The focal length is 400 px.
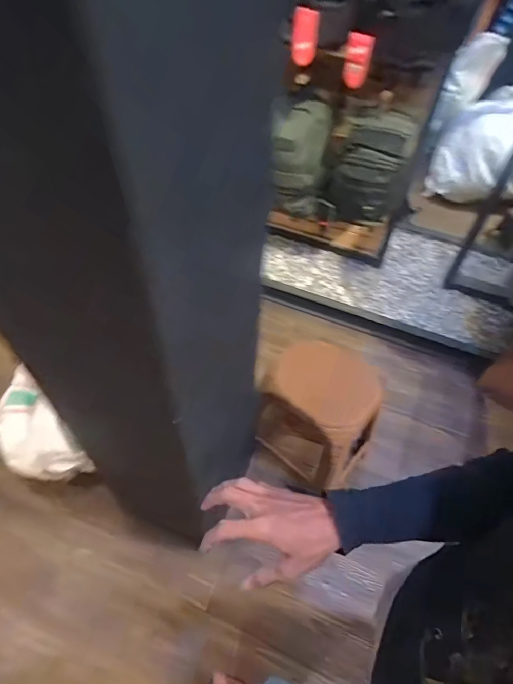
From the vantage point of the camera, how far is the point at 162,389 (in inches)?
35.87

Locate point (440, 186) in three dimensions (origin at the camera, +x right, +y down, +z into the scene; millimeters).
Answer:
(1037, -875, 2274)

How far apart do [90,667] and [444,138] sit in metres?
2.827

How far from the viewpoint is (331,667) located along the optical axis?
1.099m

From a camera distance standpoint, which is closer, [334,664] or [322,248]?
[334,664]

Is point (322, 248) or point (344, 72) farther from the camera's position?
point (322, 248)

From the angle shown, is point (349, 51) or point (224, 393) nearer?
point (224, 393)

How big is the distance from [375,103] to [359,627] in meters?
1.638

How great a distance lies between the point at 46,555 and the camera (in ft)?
4.003

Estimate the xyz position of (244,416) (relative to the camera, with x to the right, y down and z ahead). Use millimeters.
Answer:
(-28, 179, 968)

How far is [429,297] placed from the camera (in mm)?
1908

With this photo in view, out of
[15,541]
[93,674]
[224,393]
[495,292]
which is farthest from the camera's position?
[495,292]

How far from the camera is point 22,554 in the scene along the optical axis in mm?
1221

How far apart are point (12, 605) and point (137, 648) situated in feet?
1.244

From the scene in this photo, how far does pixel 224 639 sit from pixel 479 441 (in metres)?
1.097

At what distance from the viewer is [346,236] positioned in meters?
1.943

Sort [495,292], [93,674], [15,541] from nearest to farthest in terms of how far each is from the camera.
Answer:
[93,674]
[15,541]
[495,292]

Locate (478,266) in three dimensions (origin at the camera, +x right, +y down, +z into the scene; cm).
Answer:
(116.6, -39.7, 211.5)

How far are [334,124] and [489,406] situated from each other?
1.240 m

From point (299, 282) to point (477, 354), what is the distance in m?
0.835

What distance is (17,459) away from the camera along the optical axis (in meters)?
1.184

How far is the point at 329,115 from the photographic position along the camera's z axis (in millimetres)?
1467

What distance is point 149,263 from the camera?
808 millimetres
